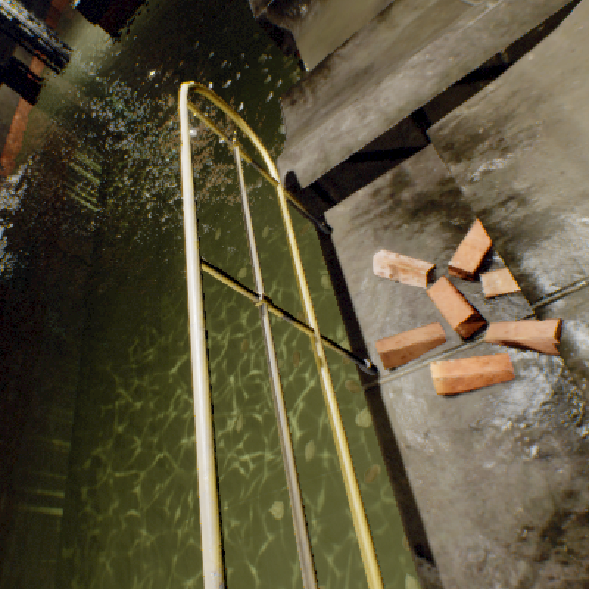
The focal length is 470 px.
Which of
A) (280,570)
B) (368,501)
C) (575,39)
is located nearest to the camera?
(575,39)

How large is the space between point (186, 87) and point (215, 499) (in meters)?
1.90

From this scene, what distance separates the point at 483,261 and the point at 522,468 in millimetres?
942

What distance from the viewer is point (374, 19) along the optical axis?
3.87m

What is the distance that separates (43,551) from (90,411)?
332 centimetres

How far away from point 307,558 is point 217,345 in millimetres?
10195

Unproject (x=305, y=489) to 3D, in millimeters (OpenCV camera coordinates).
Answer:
(129, 3354, 8283)

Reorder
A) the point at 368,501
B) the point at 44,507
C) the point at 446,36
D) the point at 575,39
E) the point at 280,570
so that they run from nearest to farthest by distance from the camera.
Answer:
the point at 575,39, the point at 446,36, the point at 368,501, the point at 280,570, the point at 44,507

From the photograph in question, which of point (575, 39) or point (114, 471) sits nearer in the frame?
point (575, 39)

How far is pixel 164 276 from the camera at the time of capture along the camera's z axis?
13.6 metres

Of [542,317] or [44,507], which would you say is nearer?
[542,317]

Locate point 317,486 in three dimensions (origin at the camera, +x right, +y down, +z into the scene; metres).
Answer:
(0.33, 3.25, 8.18)

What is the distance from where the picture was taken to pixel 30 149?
48.8ft

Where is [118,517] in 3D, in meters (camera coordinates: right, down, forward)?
(-3.98, 5.00, 10.20)

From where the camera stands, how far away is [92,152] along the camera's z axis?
58.1 feet

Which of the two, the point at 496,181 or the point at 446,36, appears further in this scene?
the point at 446,36

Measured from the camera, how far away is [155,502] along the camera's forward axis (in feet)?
32.8

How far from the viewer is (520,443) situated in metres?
2.02

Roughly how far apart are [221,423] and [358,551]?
393 centimetres

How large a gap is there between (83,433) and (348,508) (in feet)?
24.0

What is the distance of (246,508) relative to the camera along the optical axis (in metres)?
8.78

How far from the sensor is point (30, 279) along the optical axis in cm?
1275

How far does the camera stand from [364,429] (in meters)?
8.02
